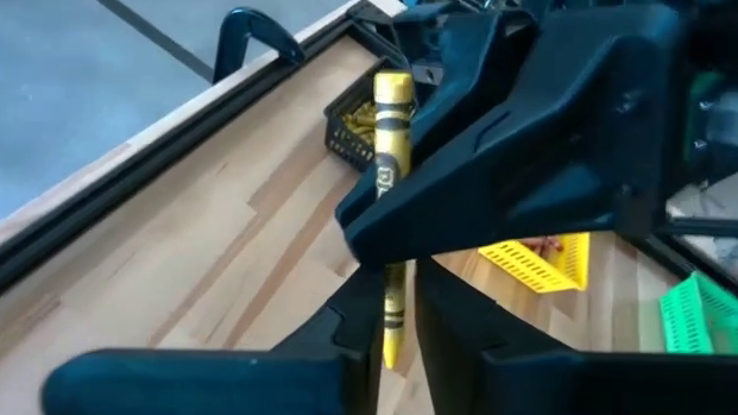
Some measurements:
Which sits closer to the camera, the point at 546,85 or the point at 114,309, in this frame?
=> the point at 546,85
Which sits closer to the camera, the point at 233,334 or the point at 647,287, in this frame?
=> the point at 233,334
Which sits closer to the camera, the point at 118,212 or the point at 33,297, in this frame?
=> the point at 33,297
